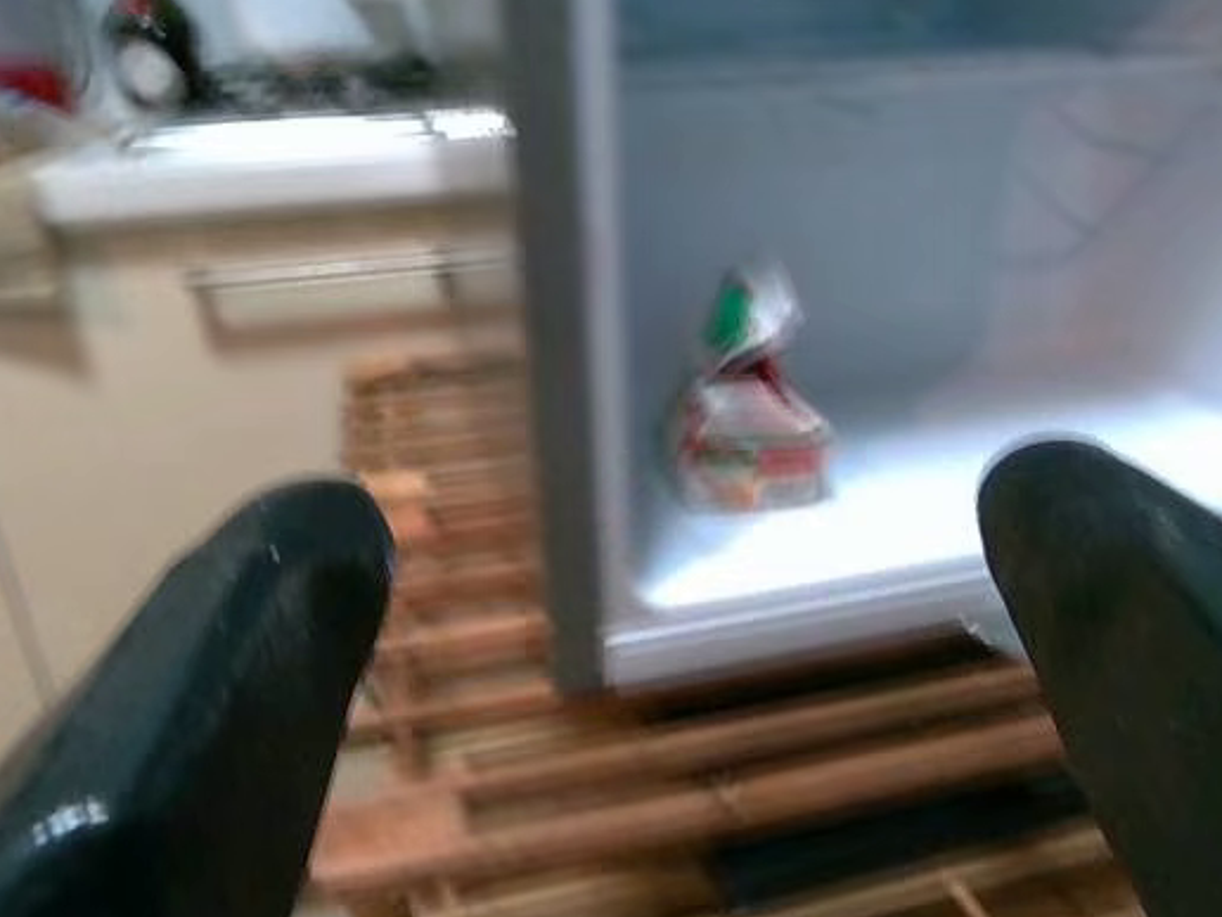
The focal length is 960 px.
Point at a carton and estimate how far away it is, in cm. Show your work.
Location: (749, 415)
Edges: (718, 290), (766, 510)
Size in the image = √((766 - 718)² + (510 - 290)²) = 225 px
True size ≈ 10.2 cm
Depth = focal length × true size / size in the image = 960 × 10.2 / 225 = 43.5 cm
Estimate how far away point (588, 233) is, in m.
0.30
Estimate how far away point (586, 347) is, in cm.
31.6
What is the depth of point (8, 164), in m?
0.68
